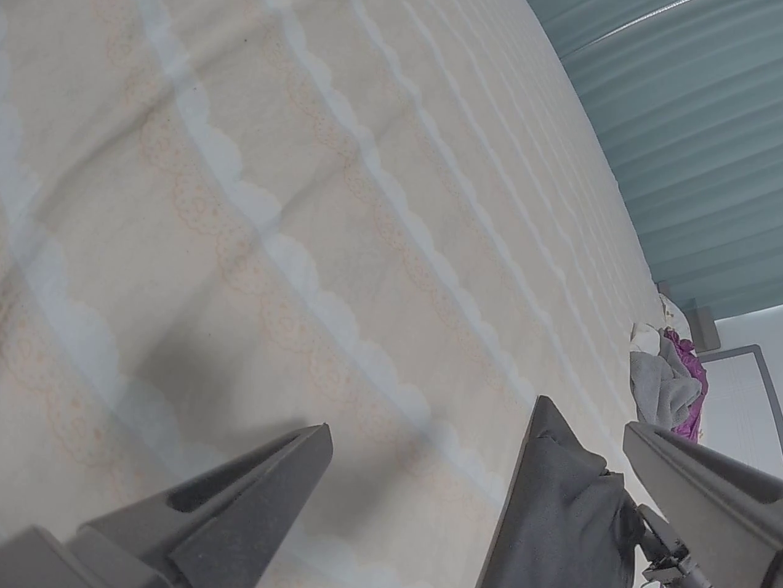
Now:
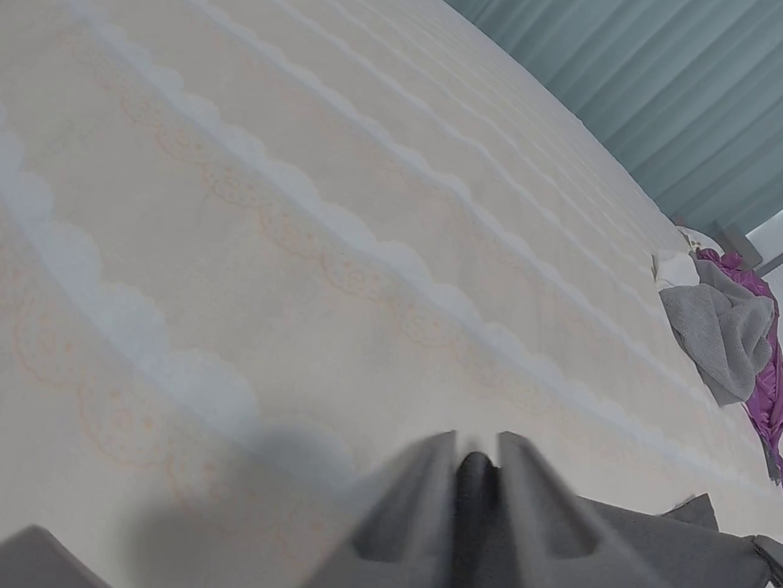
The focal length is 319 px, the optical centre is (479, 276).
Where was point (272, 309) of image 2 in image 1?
[521, 338]
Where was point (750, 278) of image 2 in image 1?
[694, 363]
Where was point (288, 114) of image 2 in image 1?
[514, 228]
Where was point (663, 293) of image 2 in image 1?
[632, 353]
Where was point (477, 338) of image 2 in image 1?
[562, 360]
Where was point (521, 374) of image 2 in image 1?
[571, 379]
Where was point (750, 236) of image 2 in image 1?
[717, 322]
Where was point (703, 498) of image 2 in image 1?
[620, 474]
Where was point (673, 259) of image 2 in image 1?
[646, 333]
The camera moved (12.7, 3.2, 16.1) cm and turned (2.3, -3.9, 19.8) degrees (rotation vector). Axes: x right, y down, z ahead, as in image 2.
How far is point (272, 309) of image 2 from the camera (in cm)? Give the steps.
Match in image 1: (521, 338)
Lens distortion: too large to triangulate
Estimated depth ≈ 8.3 cm
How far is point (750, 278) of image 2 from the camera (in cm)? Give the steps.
Match in image 1: (694, 363)
Lens distortion: too large to triangulate
Estimated depth ≈ 41.7 cm
